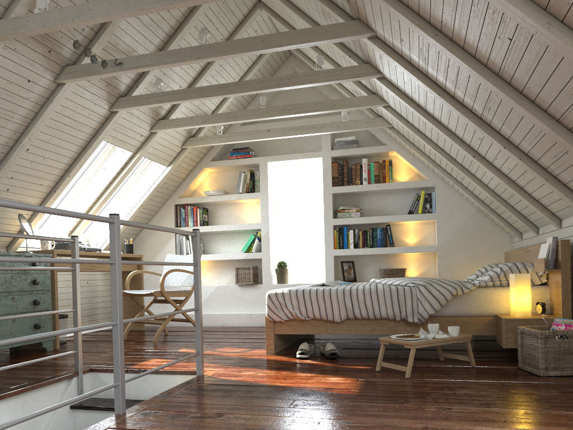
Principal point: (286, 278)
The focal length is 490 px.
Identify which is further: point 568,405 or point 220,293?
point 220,293

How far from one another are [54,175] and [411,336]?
305 centimetres

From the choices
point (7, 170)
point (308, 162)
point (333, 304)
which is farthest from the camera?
point (308, 162)

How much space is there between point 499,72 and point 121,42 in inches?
102

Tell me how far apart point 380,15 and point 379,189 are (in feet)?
8.65

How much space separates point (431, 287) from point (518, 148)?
95cm

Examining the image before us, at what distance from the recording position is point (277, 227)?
552cm

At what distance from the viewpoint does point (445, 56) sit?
90.1 inches

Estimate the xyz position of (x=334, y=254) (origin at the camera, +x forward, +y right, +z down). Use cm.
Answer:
(515, 51, -26)

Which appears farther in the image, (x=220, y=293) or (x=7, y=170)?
(x=220, y=293)

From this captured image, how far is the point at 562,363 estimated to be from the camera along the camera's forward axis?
2.51m

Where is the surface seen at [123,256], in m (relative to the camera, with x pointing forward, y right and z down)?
(4.89, -1.62, -0.23)

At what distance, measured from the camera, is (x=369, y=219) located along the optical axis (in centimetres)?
505

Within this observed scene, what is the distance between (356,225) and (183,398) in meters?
3.43

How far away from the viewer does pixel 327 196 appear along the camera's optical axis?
16.9ft

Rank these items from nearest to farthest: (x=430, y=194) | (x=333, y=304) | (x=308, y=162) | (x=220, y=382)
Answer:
(x=220, y=382)
(x=333, y=304)
(x=430, y=194)
(x=308, y=162)

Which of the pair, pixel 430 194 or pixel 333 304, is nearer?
pixel 333 304

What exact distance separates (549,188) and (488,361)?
1.06 meters

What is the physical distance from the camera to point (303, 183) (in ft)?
18.4

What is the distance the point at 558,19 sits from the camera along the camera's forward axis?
145cm

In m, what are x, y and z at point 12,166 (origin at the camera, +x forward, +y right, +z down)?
(3.49, -1.94, -0.80)

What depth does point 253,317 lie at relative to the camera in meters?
5.32

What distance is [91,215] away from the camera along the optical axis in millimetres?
1871
